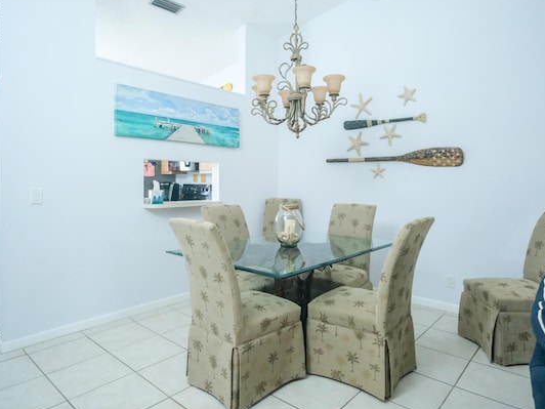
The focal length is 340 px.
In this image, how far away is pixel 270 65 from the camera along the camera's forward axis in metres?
4.32

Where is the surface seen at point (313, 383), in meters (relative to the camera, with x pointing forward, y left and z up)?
(2.01, -0.24, -1.05)

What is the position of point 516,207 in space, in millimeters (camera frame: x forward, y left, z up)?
(2711, -1927, -24)

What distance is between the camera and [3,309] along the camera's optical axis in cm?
243

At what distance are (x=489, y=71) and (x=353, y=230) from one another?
5.59ft

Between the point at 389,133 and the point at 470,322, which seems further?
the point at 389,133

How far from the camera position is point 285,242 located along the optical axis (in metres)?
2.44

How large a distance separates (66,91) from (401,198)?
304cm

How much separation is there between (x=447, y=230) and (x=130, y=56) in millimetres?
4865

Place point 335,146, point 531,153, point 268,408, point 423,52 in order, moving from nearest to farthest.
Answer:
point 268,408 < point 531,153 < point 423,52 < point 335,146

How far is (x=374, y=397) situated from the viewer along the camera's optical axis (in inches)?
73.8

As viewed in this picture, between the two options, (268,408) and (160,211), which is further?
(160,211)

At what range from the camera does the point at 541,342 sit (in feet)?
2.65

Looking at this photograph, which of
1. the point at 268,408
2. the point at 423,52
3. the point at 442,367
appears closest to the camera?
the point at 268,408

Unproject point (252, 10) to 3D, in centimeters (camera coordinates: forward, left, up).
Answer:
(375, 22, 211)

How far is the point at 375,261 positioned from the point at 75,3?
3533mm

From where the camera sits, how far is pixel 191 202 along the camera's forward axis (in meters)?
3.49

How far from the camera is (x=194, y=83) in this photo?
3.51 m

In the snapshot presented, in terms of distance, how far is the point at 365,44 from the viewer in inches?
141

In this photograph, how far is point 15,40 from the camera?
2.42 metres

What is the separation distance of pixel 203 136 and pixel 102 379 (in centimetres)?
233

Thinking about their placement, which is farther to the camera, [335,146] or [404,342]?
[335,146]

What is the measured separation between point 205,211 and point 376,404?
6.11ft
